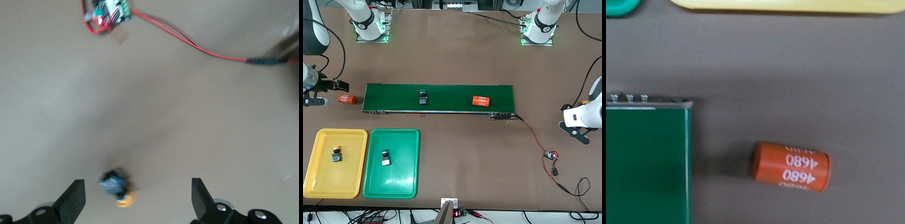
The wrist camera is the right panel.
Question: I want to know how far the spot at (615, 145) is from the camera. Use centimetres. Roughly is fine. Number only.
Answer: 32

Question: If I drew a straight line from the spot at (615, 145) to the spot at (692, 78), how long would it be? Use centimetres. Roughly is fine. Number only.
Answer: 11

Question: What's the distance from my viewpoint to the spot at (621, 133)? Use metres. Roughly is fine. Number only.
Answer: 0.32

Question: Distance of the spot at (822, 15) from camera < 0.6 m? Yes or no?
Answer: Yes

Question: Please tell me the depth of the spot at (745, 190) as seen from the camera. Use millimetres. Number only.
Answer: 427

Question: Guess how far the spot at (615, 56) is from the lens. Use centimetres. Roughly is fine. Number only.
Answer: 37

